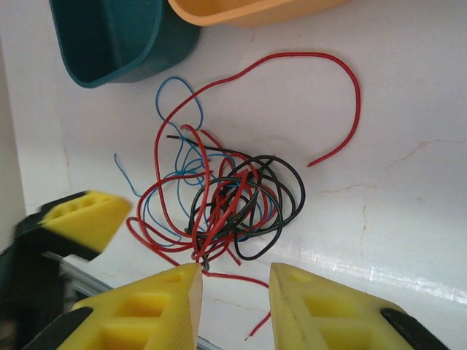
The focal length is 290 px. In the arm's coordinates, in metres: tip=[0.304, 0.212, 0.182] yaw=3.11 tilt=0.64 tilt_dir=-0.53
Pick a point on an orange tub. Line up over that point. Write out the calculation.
Orange tub: pixel (195, 14)
Where the gripper would land: (348, 186)
Error right in the picture: about -0.111 m
Error up in the picture: about 0.134 m
Picture right, in the arm's axes = (cos(yaw), sin(yaw)) = (cos(3.11), sin(3.11)) = (-1.000, 0.032)
Picture up, in the arm's axes = (-sin(yaw), cos(yaw)) = (-0.032, -1.000)
Move = error right * picture right + error up * picture up = -0.111 * (-1.000, 0.032) + 0.134 * (-0.032, -1.000) = (0.107, -0.138) m
Goal = tip + move = (0.304, 0.212) + (0.107, -0.138) = (0.411, 0.074) m
Distance to move = sqrt(0.107^2 + (-0.138)^2) = 0.175 m
Lined up to begin with (within 0.02 m)? 0.175 >= 0.02, so no
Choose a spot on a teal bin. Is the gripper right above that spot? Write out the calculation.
Teal bin: pixel (112, 40)
Where the gripper would land: (348, 186)
Error right in the picture: about -0.286 m
Error up in the picture: about 0.151 m
Picture right, in the arm's axes = (cos(yaw), sin(yaw)) = (cos(3.11), sin(3.11)) = (-1.000, 0.032)
Picture up, in the arm's axes = (-sin(yaw), cos(yaw)) = (-0.032, -1.000)
Move = error right * picture right + error up * picture up = -0.286 * (-1.000, 0.032) + 0.151 * (-0.032, -1.000) = (0.281, -0.160) m
Goal = tip + move = (0.304, 0.212) + (0.281, -0.160) = (0.585, 0.052) m
Distance to move = sqrt(0.281^2 + (-0.160)^2) = 0.323 m
Lined up (within 0.02 m)? 0.323 >= 0.02, so no
